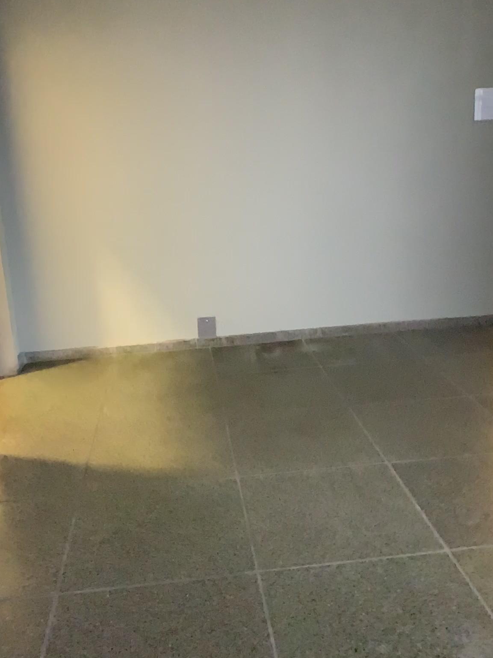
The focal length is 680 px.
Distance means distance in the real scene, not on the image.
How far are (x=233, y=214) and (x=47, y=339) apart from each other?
1598 millimetres

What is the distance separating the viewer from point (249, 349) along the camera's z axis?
4.84m

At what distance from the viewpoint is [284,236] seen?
4.84 meters

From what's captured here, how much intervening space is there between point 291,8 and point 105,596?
3781mm

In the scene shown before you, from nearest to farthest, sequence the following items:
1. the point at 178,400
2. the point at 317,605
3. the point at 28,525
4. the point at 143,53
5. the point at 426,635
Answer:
the point at 426,635
the point at 317,605
the point at 28,525
the point at 178,400
the point at 143,53

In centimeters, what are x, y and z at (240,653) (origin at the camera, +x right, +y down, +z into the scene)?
(-2, 94, 202)

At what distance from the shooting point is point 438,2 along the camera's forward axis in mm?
4549

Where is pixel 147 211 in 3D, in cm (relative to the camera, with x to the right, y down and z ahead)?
(-69, -82, 469)

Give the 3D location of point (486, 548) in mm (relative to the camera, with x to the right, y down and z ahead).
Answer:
(852, 774, 2456)

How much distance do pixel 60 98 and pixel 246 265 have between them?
5.57ft

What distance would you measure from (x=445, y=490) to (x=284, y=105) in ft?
9.43

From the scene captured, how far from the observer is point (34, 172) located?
452 cm

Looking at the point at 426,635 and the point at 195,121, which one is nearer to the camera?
the point at 426,635

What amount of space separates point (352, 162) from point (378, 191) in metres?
0.28

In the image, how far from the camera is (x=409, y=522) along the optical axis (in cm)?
264

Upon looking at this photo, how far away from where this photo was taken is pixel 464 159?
485cm

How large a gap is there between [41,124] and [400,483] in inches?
127

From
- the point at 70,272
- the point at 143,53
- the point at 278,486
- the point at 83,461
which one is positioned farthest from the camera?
the point at 70,272

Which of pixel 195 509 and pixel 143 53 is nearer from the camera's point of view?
pixel 195 509

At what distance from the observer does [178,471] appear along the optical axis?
3.15m

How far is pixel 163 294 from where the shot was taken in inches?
191

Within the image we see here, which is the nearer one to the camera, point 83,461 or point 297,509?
point 297,509

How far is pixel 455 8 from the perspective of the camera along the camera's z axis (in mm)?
4594
